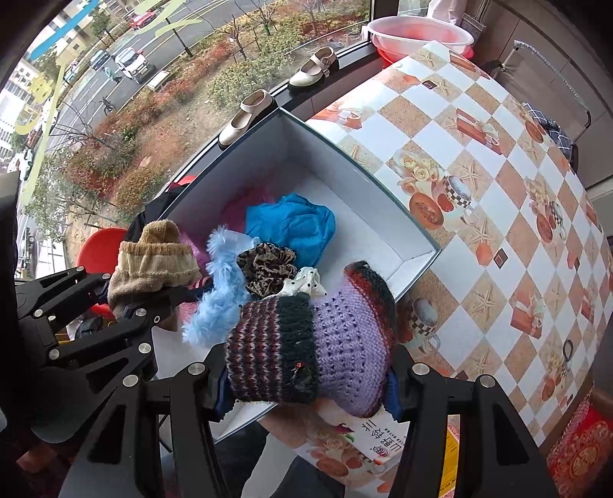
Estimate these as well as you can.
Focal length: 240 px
Query: Which of the leopard scrunchie at x=264, y=268 or the checkered table at x=497, y=192 is the shorter distance from the camera? Answer in a sentence.
Result: Comparing the leopard scrunchie at x=264, y=268 with the checkered table at x=497, y=192, the nearer to the camera is the leopard scrunchie.
Query: camera to the point at x=185, y=260 distance pls
Give it in millimeters. Answer in a sentence.
Result: The camera depth at the point at x=185, y=260 is 137 mm.
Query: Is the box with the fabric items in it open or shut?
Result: Open
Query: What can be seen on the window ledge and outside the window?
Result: A pair of light-coloured shoes sits on the ledge, with bushes, bare trees, a road and vehicles outside.
Query: For this image, determine the depth of the point at x=363, y=448. Give it in millimeters. Answer in a sentence.
Result: From the lens, the point at x=363, y=448 is about 187 mm away.
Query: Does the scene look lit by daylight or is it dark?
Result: It is brightly lit, with daylight coming through the window.
